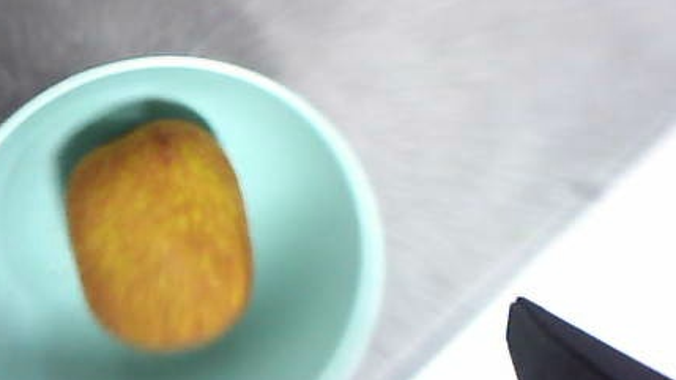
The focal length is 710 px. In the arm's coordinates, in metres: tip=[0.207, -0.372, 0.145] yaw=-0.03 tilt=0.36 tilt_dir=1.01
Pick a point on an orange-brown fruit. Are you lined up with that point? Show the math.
Orange-brown fruit: pixel (159, 235)
Where the gripper would land: (195, 238)
Error right in the image ≈ -0.010 m
Error up in the image ≈ 0.001 m
Image right, in the arm's axes = (cos(yaw), sin(yaw)) = (cos(-0.03), sin(-0.03)) = (1.000, -0.030)
Image up, in the arm's axes = (-sin(yaw), cos(yaw)) = (0.030, 1.000)
Move = error right × image right + error up × image up = -0.010 × (1.000, -0.030) + 0.001 × (0.030, 1.000) = (-0.010, 0.001) m
New position = tip + move = (0.207, -0.372) + (-0.010, 0.001) = (0.197, -0.371) m
Distance to move = √((-0.010)² + 0.001²) = 0.010 m
Lined up (within 0.02 m)? 0.010 < 0.02, so yes
